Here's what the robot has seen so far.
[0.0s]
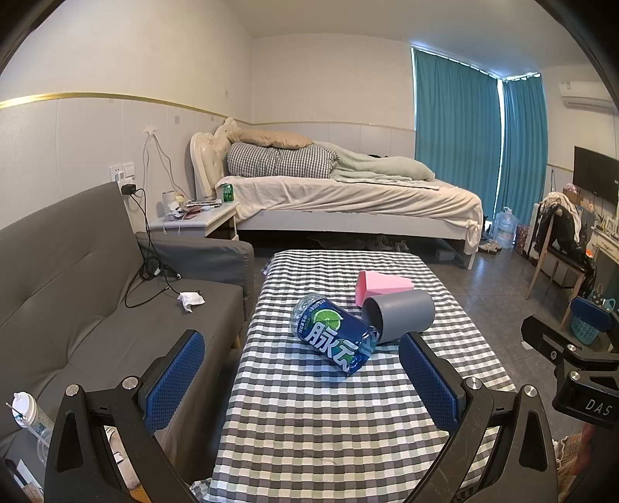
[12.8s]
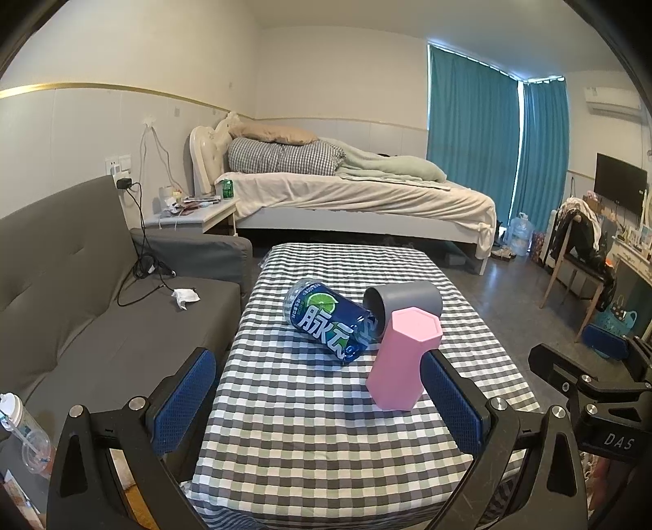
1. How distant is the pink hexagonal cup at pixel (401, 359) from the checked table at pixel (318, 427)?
roughly 0.10 m
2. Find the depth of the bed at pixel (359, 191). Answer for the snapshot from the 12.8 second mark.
roughly 1.48 m
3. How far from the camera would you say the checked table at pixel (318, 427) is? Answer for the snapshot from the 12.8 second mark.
roughly 0.21 m
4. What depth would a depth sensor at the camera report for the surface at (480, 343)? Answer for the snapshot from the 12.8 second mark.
roughly 0.31 m
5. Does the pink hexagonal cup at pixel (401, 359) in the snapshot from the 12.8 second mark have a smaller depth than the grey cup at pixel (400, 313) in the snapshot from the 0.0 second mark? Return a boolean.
true
